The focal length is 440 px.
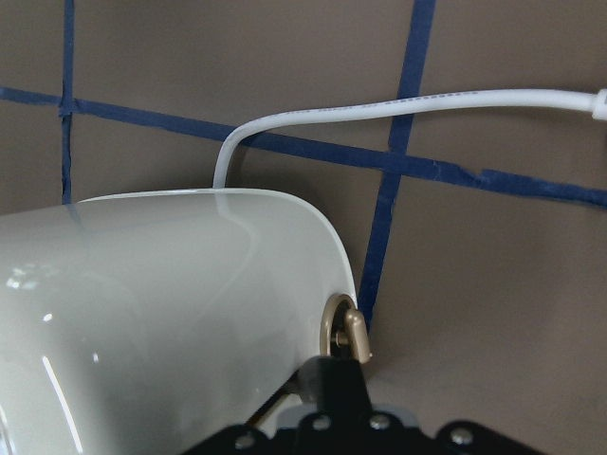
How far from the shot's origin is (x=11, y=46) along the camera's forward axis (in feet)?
1.089

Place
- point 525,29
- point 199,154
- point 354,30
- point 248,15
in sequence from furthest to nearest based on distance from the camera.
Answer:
point 199,154, point 248,15, point 354,30, point 525,29

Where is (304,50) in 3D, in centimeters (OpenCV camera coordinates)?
(0.0, -9.4, 23.3)

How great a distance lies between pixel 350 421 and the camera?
0.116 m

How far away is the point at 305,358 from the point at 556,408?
12.9 cm

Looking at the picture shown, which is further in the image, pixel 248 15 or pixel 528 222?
pixel 248 15

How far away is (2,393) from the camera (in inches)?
4.62

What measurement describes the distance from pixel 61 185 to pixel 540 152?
0.321 m

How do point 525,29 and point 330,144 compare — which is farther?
point 330,144

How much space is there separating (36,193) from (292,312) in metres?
0.278

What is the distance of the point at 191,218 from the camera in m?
0.177

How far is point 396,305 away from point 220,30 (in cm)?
18.4

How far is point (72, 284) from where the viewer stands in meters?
0.126

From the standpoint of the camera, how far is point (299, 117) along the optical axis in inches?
9.32

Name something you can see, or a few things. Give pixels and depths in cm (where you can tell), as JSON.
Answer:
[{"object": "small lever knob", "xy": [359, 334], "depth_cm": 19.8}, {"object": "white cord", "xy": [398, 105]}]

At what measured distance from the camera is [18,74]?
33.4cm

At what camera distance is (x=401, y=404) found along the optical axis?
9.66 inches

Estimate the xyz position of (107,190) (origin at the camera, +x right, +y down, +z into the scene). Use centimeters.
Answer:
(-14.1, -2.7, 31.4)
